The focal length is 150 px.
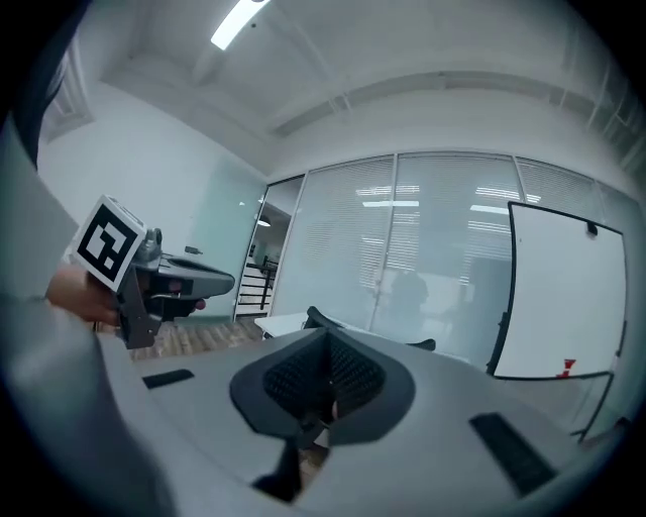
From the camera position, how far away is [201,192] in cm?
154.1

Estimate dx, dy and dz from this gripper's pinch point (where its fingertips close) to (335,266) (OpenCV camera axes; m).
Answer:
(0.088, 0.054, 1.217)

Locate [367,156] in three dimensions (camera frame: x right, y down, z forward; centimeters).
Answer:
(42.0, -98.9, 136.6)

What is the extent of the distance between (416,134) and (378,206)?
0.895 m

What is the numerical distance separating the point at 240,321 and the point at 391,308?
2.191 meters

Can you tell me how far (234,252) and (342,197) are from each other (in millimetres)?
1714

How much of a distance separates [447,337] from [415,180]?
3.963 ft

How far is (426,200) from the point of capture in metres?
1.028

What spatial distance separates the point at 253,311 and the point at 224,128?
295.2 cm

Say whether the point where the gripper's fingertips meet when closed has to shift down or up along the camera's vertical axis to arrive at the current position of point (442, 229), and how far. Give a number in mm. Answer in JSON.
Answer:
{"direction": "up", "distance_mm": 224}

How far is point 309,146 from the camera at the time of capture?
190.8 cm

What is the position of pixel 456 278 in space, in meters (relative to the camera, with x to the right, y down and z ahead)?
(0.852, 0.160, 0.816)

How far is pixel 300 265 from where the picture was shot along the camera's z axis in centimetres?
154.2

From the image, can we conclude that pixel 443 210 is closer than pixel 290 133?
Yes

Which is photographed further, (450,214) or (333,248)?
(333,248)

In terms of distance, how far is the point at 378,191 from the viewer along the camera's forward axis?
4.152 feet

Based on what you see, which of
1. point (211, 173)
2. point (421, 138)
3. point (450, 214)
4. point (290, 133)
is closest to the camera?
point (450, 214)

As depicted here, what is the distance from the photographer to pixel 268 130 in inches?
81.86

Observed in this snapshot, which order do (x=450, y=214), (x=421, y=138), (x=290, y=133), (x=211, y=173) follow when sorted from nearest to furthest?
(x=450, y=214), (x=421, y=138), (x=211, y=173), (x=290, y=133)

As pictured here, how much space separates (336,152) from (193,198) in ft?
6.030

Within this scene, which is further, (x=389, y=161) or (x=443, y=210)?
(x=389, y=161)

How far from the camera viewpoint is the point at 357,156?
1428mm

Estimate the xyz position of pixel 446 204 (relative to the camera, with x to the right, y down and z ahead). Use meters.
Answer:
(0.895, -0.367, 0.938)

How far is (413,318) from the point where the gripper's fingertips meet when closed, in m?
1.068

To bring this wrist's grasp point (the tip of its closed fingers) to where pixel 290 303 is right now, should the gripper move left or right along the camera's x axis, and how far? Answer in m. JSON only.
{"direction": "left", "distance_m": 0.362}

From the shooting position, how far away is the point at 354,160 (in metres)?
1.452

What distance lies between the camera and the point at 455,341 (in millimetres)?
721
